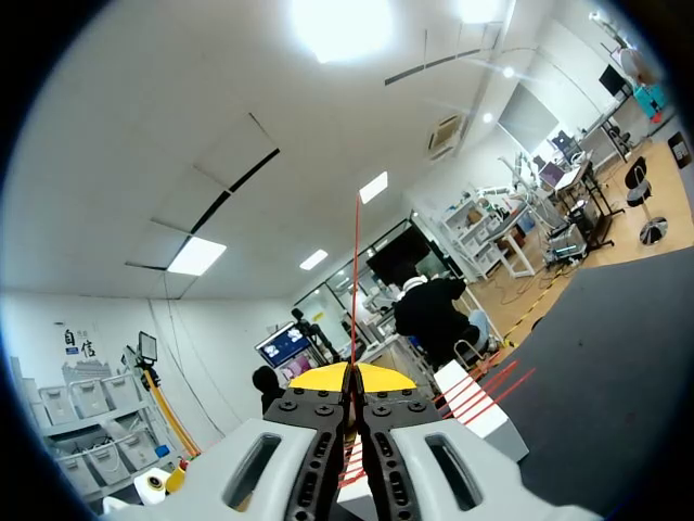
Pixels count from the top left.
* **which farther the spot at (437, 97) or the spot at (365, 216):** the spot at (365, 216)
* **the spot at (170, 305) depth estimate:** 2.35 meters
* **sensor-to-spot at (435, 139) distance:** 3.48 meters
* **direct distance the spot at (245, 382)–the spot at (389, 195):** 4.33 meters
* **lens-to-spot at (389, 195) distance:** 4.60 meters
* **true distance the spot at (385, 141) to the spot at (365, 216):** 2.08 meters
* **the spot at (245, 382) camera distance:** 2.73 meters
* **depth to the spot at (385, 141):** 2.77 meters
